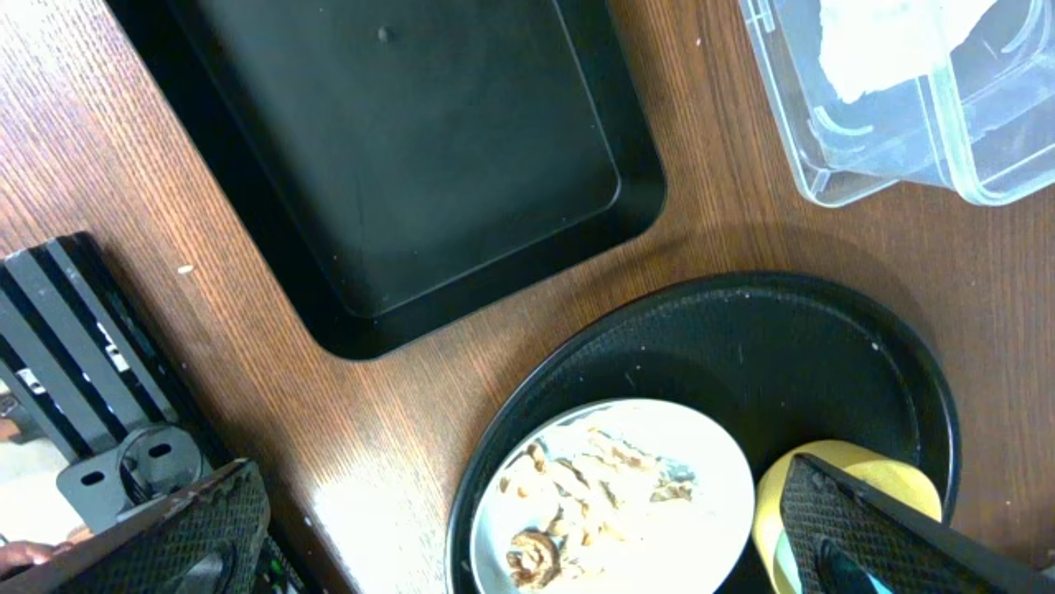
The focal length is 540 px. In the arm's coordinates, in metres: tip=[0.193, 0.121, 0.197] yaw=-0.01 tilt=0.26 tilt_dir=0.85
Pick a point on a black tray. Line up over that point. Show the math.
Black tray: at (770, 348)
Where the gripper would land: (461, 262)
Error right in the picture ~ 0.196 m
Error up in the picture ~ -0.061 m
Picture right, in the arm's axes = (cos(yaw), sin(yaw)) = (cos(-0.01), sin(-0.01)) = (1.000, -0.010)
Picture up, in the arm's axes = (-sin(yaw), cos(yaw)) = (0.010, 1.000)
Move = error right * picture right + error up * picture up = 0.196 * (1.000, -0.010) + (-0.061) * (0.010, 1.000) = (0.195, -0.063) m
Goal = tip + move = (0.193, 0.121) + (0.195, -0.063) = (0.388, 0.058) m
Distance to move = sqrt(0.195**2 + (-0.063)**2) = 0.205 m
Lined up to begin with (within 0.02 m)? 0.205 >= 0.02, so no
